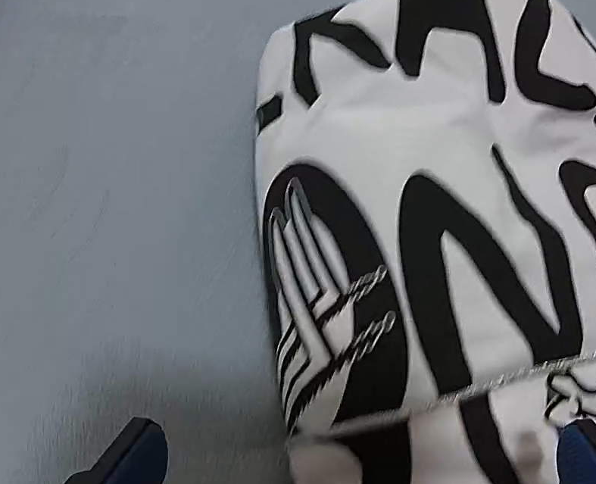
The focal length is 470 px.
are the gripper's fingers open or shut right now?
the gripper's fingers are open.

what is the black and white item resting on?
it's resting on a plain grey-blue surface.

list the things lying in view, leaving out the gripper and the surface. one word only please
fabric

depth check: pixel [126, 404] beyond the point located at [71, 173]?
No

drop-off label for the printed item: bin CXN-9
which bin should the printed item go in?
it should go in bin CXN-9.

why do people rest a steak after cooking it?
so it keeps its juices

